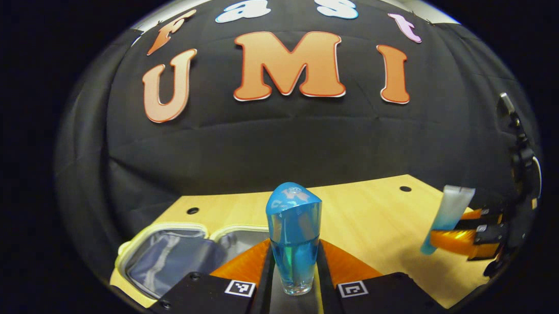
* **line length the surface at [334, 274] to the surface at [328, 258]:** 2.4 cm.
* **line length the surface at [409, 155] to the surface at [290, 214]:** 76.5 cm.
* **line length the surface at [162, 132] to the surface at [162, 202]:** 37.5 cm.
* **the surface at [334, 274] camera distance:** 6.9 cm.
* **the surface at [328, 258] observed depth:** 9.3 cm.
* **the surface at [290, 214] depth from viewpoint:** 9.3 cm.
* **the surface at [403, 89] z distance from camera:** 47.1 cm.
